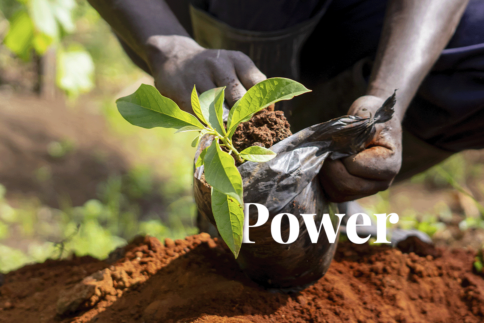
Which of the small green plant on ground or the surface at (151,7) is the shorter distance from the camera?
The small green plant on ground.
Next, the distance between the small green plant on ground near (215,125) and the crumpled plastic bag near (293,198).
10.8 cm.
What is the distance between the surface at (327,168) and the surface at (151,7), measured point to point?
31.9 cm.
What is the direct line distance between the surface at (372,166) and the surface at (120,13)?
37.5 cm.
